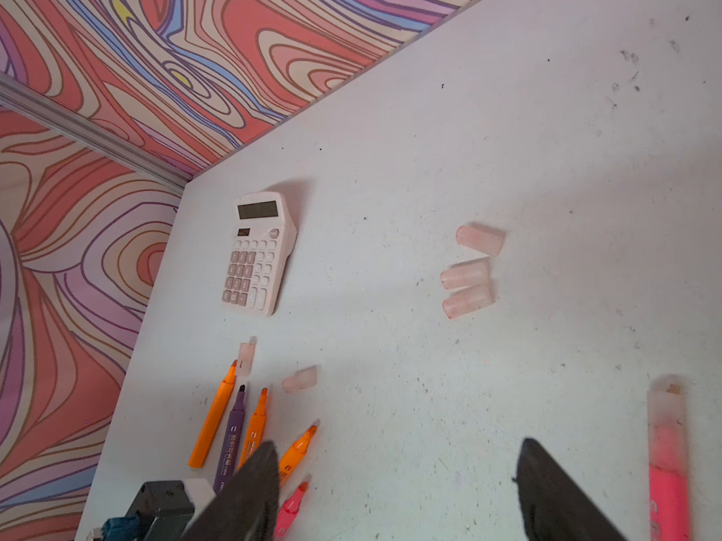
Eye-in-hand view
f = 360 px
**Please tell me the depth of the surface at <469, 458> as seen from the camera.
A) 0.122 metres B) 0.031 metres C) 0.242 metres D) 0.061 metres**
C

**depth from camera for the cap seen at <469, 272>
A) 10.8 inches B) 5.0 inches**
A

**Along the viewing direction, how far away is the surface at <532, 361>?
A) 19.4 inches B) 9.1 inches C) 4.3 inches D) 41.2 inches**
B

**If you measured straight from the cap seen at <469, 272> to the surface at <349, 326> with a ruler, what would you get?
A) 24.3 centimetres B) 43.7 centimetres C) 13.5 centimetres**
C

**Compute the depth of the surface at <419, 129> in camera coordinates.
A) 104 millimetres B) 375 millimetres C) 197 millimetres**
B

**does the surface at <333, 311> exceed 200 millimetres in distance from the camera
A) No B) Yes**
B

